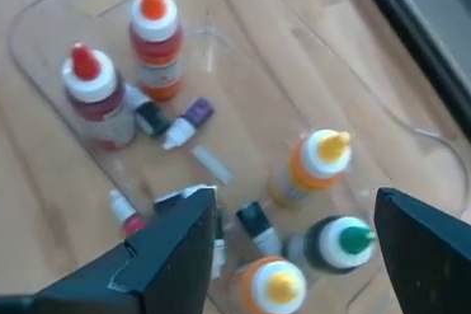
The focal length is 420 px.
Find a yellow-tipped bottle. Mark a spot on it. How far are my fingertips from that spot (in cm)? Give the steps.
Where the fingertips would meet: pixel (305, 212), depth ≈ 10.9 cm
Yellow-tipped bottle: pixel (309, 174), depth ≈ 25.3 cm
Forward = object depth - fingertip depth = 25.3 - 10.9 = 14.4 cm
Right of the fingertips ≈ 1.6 cm
Down from the fingertips ≈ 0.1 cm
Distance = sqrt(forward^2 + right^2 + down^2) = sqrt(14.4^2 + 1.6^2 + 0.1^2) = 14.5 cm
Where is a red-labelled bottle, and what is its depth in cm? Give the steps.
Pixel: (156, 32)
Opposite edges: (131, 40), (182, 40)
Span in pixels = 182 - 131 = 51 px
True span ≈ 3.2 cm
Distance = focal length * true span / span in pixels = 420 * 3.2 / 51 = 26.4 cm
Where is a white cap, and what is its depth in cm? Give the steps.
Pixel: (88, 90)
Opposite edges: (77, 100), (101, 52)
Span in pixels = sqrt((101 - 77)^2 + (100 - 52)^2) = 54 px
True span ≈ 3.1 cm
Distance = focal length * true span / span in pixels = 420 * 3.1 / 54 = 24.1 cm
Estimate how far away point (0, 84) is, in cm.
32.2
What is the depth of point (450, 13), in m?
1.595
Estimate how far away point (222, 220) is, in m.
0.319
